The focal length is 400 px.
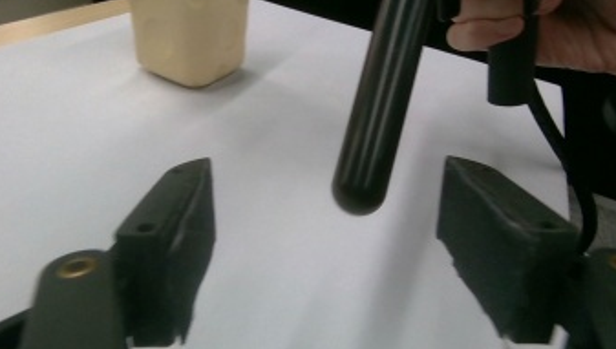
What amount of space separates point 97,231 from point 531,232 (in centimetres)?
20.9

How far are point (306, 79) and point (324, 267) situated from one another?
8.96 inches

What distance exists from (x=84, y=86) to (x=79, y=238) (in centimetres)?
17.3

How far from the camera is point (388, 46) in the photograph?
119mm

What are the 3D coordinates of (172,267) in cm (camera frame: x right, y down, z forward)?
(-2.3, 1.6, 6.8)

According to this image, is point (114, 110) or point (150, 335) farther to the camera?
point (114, 110)

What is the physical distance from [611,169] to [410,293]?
1.253m

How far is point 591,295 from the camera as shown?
0.210ft

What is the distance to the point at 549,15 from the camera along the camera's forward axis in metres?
0.228

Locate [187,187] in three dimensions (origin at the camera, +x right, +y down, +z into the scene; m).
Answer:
(-0.026, 0.003, 0.083)

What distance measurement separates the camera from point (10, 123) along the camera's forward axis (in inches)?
10.62

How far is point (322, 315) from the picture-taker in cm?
19.7

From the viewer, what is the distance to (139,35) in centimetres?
32.8

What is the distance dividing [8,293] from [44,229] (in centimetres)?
3.9

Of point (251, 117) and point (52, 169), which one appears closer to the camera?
point (52, 169)

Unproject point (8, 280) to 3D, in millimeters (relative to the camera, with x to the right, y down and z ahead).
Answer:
(-142, 50, 181)

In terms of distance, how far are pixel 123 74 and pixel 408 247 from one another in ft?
0.937

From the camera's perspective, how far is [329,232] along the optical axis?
24.0 cm

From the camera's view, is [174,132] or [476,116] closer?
[174,132]

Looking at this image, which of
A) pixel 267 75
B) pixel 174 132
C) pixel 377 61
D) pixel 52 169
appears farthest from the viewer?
pixel 267 75

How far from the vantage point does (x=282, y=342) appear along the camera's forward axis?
0.598ft

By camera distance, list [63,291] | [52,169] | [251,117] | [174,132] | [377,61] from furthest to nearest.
[251,117] > [174,132] > [52,169] > [377,61] > [63,291]

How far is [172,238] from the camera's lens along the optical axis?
0.223 feet
